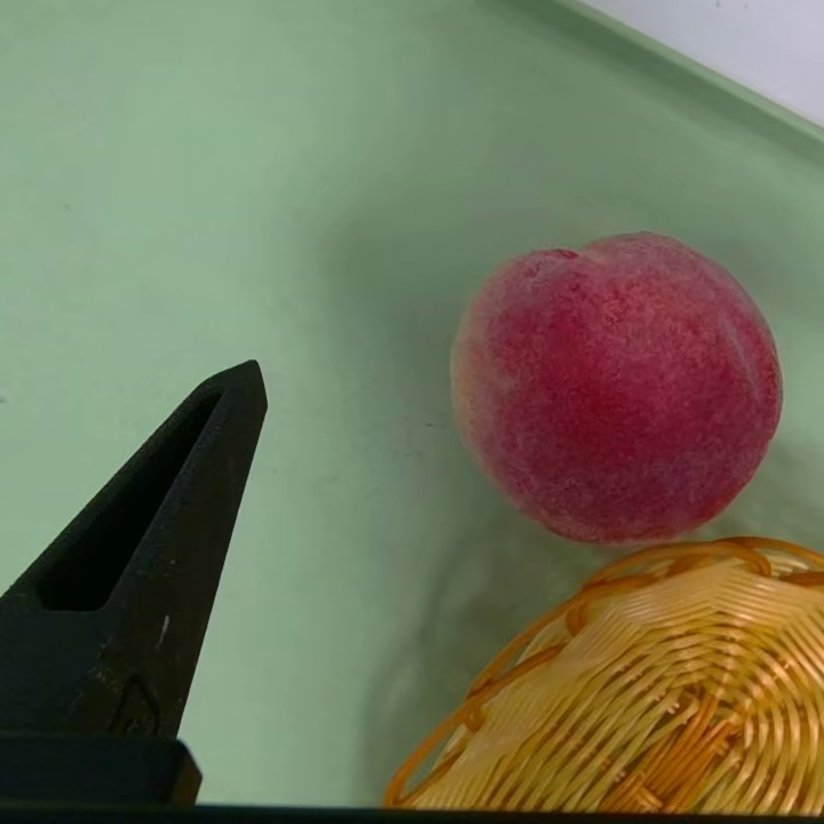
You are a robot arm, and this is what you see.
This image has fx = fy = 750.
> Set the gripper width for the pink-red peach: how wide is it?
6.6 cm
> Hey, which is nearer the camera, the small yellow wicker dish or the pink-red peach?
The pink-red peach
